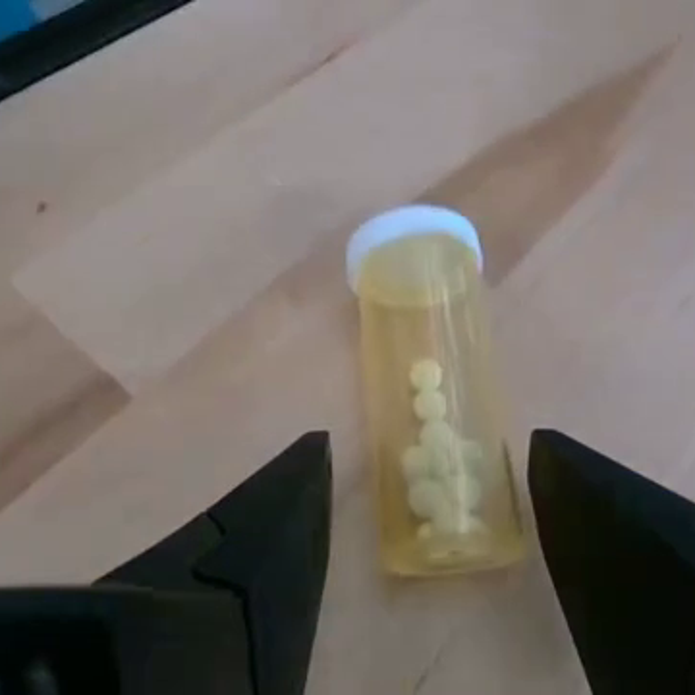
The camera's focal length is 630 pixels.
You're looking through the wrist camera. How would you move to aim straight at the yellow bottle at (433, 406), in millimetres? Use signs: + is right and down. (-1, -5)
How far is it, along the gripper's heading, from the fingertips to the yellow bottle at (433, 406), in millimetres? 9
